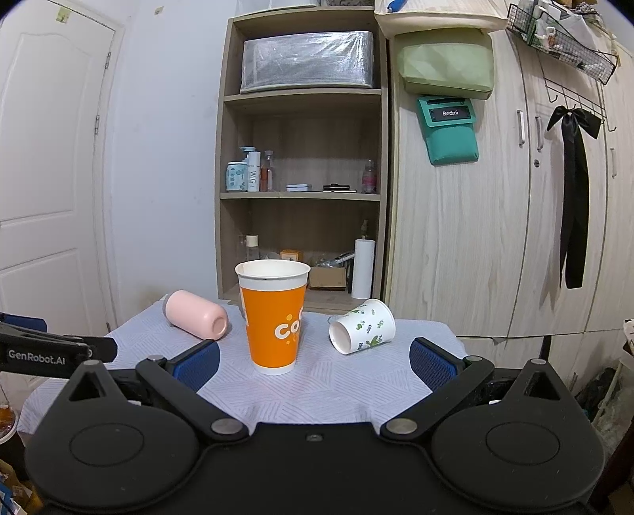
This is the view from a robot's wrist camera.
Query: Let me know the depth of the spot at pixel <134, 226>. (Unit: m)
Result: 1.249
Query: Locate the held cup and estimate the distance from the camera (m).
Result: no held cup in view
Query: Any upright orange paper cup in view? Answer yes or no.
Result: yes
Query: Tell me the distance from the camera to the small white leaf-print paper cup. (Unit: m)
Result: 0.404
